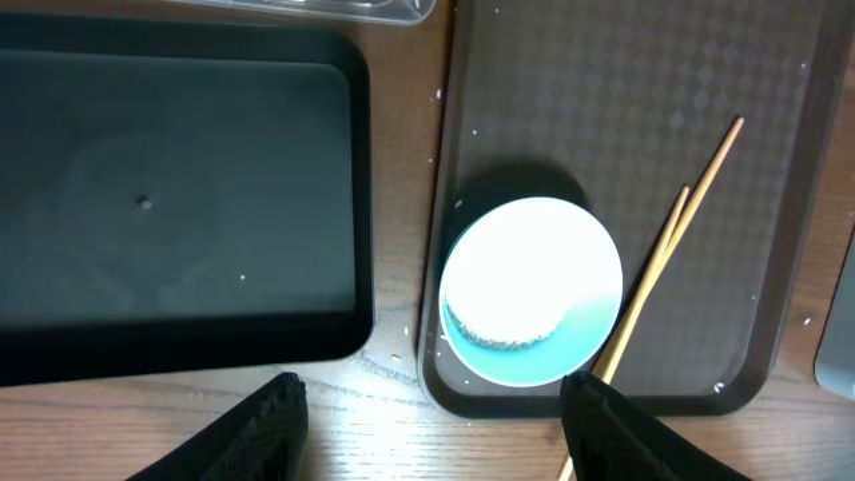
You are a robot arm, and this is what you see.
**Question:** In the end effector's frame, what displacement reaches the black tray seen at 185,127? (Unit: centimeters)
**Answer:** 14.5cm to the left, 2.0cm up and 18.9cm forward

